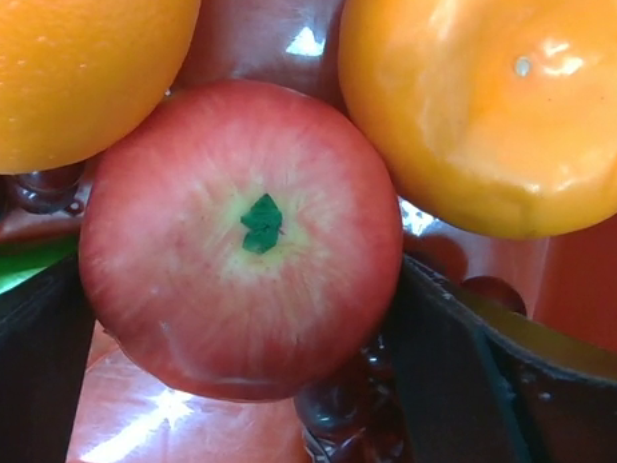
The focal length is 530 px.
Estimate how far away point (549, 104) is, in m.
0.11
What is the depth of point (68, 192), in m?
0.14
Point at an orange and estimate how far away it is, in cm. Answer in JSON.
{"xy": [0, 23], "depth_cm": 7.5}
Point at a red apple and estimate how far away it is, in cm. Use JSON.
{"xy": [241, 236], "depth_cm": 10.2}
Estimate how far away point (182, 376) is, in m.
0.10
